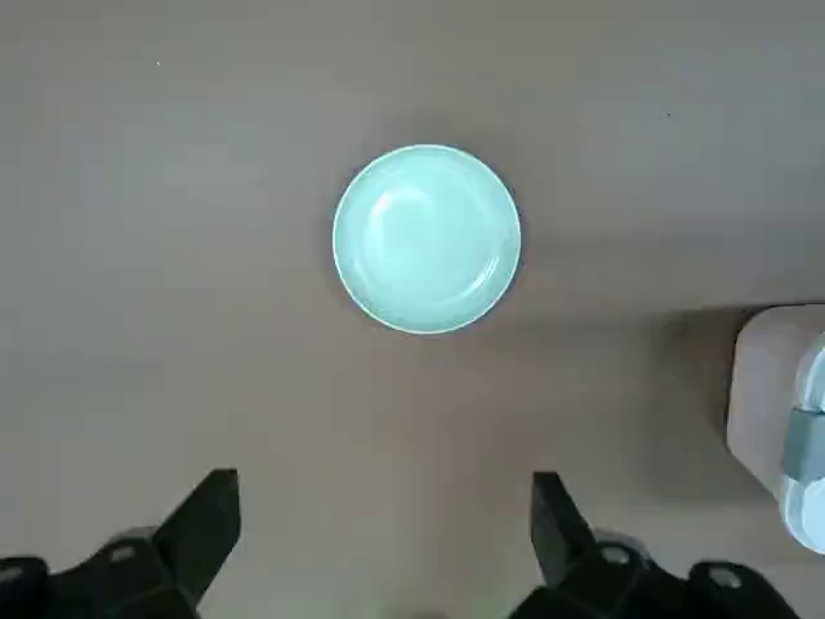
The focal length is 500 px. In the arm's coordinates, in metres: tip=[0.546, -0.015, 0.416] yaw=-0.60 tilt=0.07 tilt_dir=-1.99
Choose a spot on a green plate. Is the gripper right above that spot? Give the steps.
Green plate: at (426, 231)
Spot straight below the gripper: (408, 290)
Offset right in the image ≈ 0.019 m
Offset up in the image ≈ 0.064 m
Image right, in the arm's axes = (cos(yaw), sin(yaw)) = (cos(-0.60), sin(-0.60)) = (0.825, -0.565)
Image up, in the arm's axes = (-sin(yaw), cos(yaw)) = (0.565, 0.825)
Move = offset right × image right + offset up × image up = 0.019 × (0.825, -0.565) + 0.064 × (0.565, 0.825) = (0.052, 0.042) m
Target = tip + move = (0.546, -0.015) + (0.052, 0.042) = (0.598, 0.027) m
Length of the move = √(0.052² + 0.042²) = 0.067 m
Lined up (within 0.02 m)? 0.067 ≥ 0.02, so no
